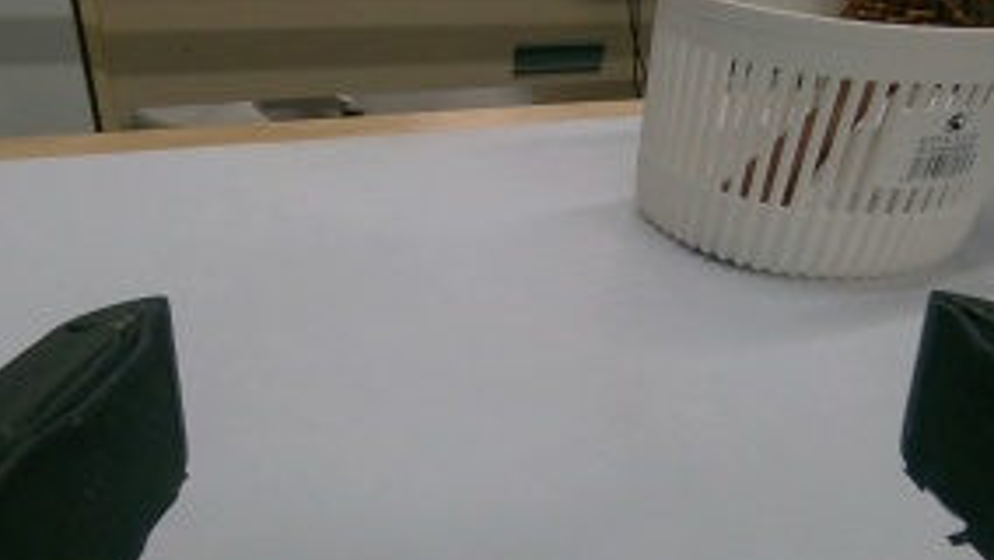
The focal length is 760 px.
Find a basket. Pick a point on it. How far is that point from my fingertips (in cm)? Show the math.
Where the fingertips would meet: at (527, 327), depth ≈ 11.4 cm
Basket: at (831, 124), depth ≈ 27.2 cm
Forward = object depth - fingertip depth = 27.2 - 11.4 = 15.8 cm
Right of the fingertips ≈ 12.3 cm
Down from the fingertips ≈ -6.3 cm
Straight-line distance = sqrt(forward^2 + right^2 + down^2) = sqrt(15.8^2 + 12.3^2 + (-6.3)^2) = 21.0 cm
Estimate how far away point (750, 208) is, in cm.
29.6
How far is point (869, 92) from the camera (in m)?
0.26
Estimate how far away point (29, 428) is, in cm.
6.4
